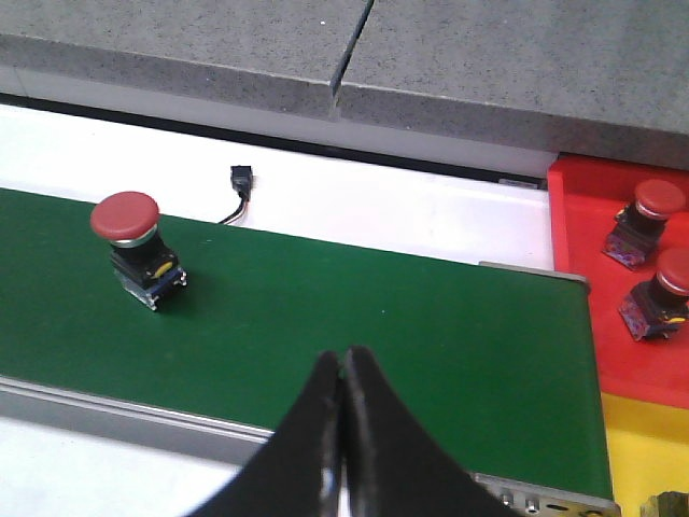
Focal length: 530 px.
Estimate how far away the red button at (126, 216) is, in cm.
29.6
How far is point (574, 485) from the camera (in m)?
0.286
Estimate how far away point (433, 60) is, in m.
0.515
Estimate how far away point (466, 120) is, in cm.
48.6
